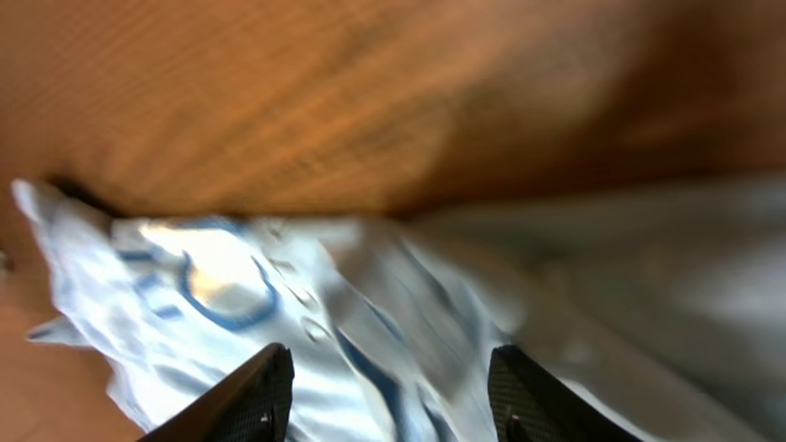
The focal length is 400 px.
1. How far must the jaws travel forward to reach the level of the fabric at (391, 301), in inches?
Looks like 1.7 in.
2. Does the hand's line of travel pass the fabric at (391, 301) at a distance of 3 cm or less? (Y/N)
Y.
